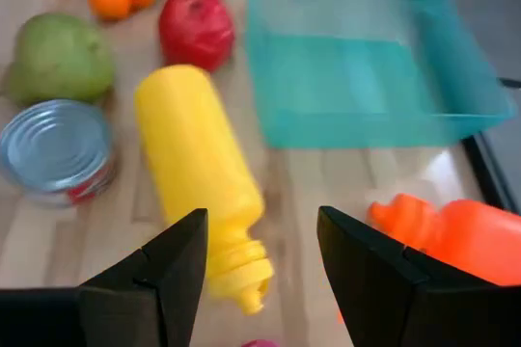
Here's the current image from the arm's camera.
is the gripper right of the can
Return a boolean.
true
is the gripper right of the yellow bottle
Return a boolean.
true
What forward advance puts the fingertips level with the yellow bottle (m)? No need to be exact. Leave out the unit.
0.11
